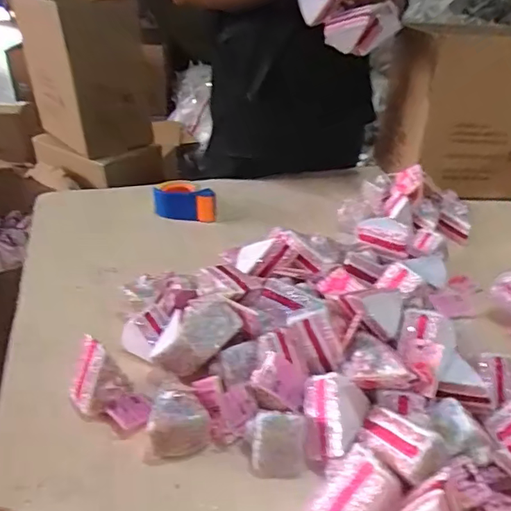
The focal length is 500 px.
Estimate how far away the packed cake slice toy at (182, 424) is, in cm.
58.0
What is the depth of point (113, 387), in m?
0.583
